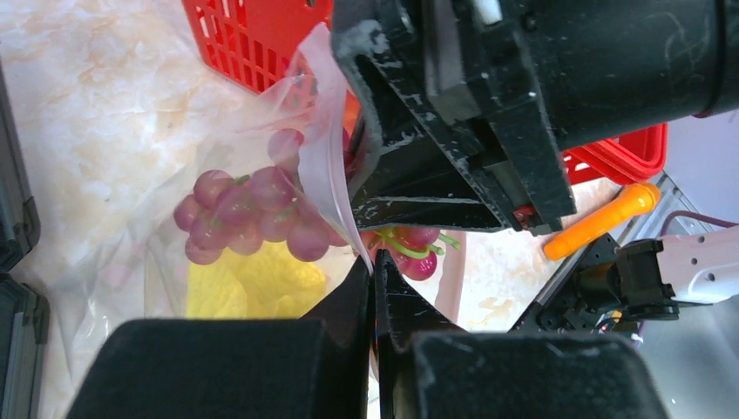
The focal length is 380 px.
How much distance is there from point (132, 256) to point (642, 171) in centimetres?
44.9

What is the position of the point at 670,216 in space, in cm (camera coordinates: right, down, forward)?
(50.5, 1.2, 63.7)

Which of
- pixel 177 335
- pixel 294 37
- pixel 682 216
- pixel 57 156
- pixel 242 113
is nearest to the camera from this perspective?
pixel 177 335

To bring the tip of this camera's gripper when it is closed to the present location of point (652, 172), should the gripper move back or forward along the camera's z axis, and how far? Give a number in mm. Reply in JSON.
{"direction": "forward", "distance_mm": 129}

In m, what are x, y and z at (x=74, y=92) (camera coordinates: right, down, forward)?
(-0.314, -0.123, 0.388)

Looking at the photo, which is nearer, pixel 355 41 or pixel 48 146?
pixel 355 41

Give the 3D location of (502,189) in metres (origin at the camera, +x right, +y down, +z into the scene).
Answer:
(0.038, -0.006, 0.112)

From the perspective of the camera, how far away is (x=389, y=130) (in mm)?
101

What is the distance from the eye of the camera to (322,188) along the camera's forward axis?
12.8 centimetres

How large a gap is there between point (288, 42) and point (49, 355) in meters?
0.340

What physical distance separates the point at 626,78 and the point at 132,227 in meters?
0.415

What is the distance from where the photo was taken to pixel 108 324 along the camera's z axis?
1.116 ft

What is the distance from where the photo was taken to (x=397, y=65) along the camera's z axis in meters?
0.075

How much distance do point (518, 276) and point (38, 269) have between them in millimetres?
523

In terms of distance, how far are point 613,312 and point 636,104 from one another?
546mm

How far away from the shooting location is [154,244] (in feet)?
1.202

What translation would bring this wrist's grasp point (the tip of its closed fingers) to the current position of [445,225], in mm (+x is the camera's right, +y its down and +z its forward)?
(28, -13, 2)

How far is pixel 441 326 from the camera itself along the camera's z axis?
8.0 cm

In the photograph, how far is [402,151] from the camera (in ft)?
0.378

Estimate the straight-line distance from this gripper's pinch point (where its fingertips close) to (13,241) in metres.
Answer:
0.300

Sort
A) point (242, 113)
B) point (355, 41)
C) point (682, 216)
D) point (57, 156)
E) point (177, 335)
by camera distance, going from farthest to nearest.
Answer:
point (682, 216) → point (242, 113) → point (57, 156) → point (355, 41) → point (177, 335)

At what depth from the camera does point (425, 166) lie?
0.127 metres

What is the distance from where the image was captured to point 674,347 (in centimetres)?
55.3

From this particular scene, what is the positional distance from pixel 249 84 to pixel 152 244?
20.4cm

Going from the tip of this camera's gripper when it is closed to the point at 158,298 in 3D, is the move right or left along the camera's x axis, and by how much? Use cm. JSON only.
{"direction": "left", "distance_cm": 20.6}

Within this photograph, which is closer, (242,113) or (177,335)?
(177,335)
